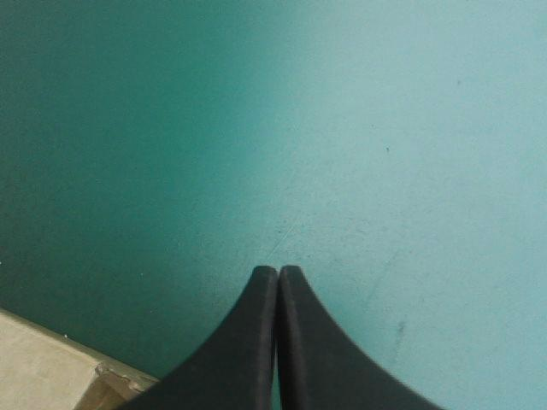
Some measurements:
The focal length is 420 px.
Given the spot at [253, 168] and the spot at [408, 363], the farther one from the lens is the spot at [253, 168].
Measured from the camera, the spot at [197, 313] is 350 mm away.
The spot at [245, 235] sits 360 mm from the camera.
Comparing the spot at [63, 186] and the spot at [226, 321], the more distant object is the spot at [63, 186].
